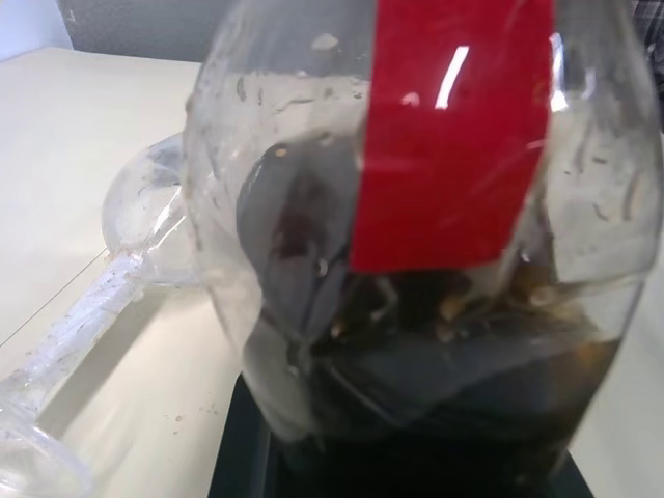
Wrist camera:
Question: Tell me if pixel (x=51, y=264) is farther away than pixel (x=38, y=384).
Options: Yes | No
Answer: Yes

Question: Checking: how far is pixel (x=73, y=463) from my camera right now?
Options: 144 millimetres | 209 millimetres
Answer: 144 millimetres

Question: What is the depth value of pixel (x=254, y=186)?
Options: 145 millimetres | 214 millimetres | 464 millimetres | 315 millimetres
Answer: 214 millimetres

